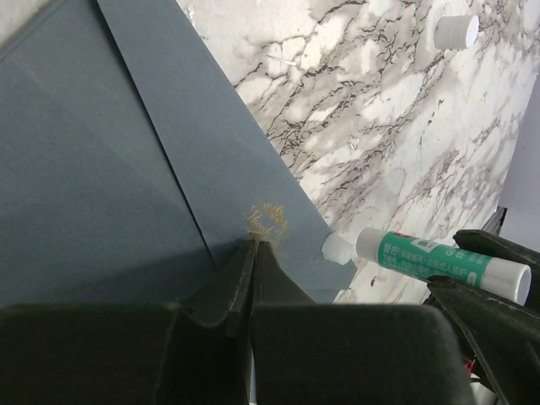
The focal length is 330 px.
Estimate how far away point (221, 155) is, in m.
0.124
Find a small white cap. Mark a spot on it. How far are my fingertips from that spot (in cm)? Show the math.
Where the fingertips would meet: pixel (257, 248), depth ≈ 14.9 cm
Small white cap: pixel (336, 249), depth ≈ 19.3 cm
Ahead = object depth − fingertip depth = 19.3 − 14.9 = 4.4 cm
Right of the fingertips ≈ 4.4 cm
Down from the fingertips ≈ 0.6 cm
Total distance = √(ahead² + right² + down²) = √(4.4² + 4.4² + 0.6²) = 6.3 cm
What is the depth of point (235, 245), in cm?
14.4
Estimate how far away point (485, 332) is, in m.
0.141
